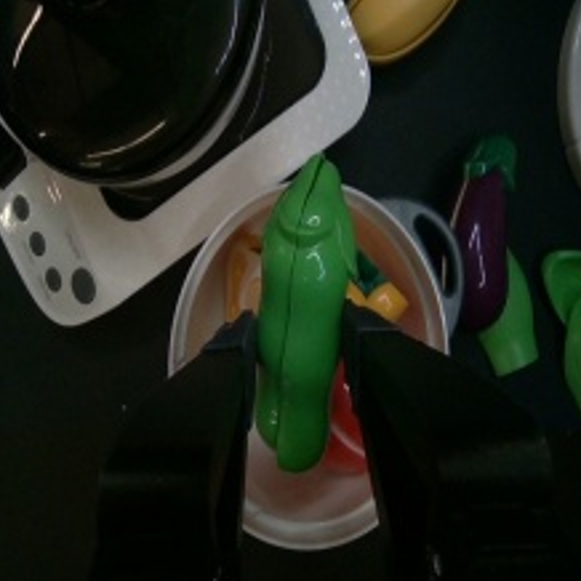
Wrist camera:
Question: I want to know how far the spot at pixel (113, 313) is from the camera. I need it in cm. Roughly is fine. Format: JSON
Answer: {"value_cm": 21}

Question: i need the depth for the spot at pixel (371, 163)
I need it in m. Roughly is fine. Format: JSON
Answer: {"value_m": 0.21}

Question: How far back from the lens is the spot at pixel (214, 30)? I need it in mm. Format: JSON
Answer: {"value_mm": 133}

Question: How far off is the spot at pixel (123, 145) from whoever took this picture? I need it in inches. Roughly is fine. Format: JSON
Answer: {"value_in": 5}

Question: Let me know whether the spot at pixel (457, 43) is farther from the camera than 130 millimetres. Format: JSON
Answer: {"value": true}

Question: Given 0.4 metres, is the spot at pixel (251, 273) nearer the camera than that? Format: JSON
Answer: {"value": true}

